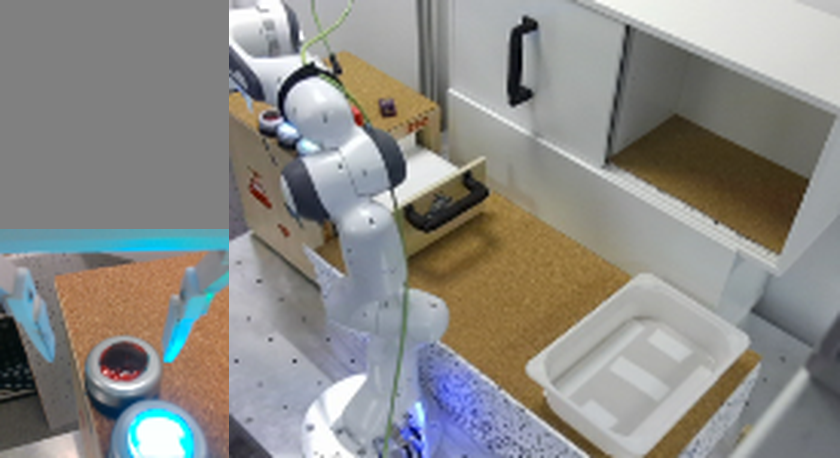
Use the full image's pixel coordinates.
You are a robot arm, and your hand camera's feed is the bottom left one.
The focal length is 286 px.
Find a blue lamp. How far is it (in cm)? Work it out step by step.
Location: (162, 431)
Endpoints: (115, 429), (200, 429)
Span in pixels = 200 - 115 = 85 px
Real span ≈ 5.9 cm
Depth = focal length · real span / span in pixels = 286 · 5.9 / 85 = 19.9 cm
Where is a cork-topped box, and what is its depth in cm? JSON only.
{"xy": [129, 298], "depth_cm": 36.2}
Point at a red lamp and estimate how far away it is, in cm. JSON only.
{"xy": [121, 364], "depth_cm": 23.4}
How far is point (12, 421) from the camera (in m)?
1.583
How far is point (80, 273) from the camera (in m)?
0.401
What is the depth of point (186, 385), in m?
0.269
